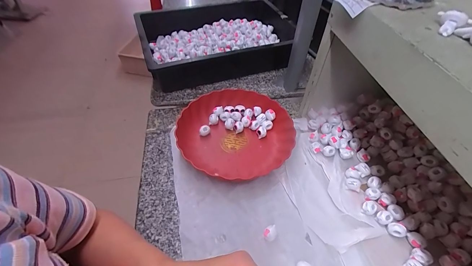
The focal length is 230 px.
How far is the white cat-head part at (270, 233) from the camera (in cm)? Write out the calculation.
Edge pixels: (270, 225), (270, 241)
True span ≈ 2.7 cm
Apparent span = 241 − 225 = 16 px
Depth = focal length × true span ÷ apparent span = 230 × 2.7 ÷ 16 = 38.8 cm
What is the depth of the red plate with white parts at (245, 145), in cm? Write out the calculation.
Edge pixels: (174, 134), (296, 134)
True span ≈ 26.8 cm
Apparent span = 296 − 174 = 122 px
Depth = focal length × true span ÷ apparent span = 230 × 26.8 ÷ 122 = 50.5 cm
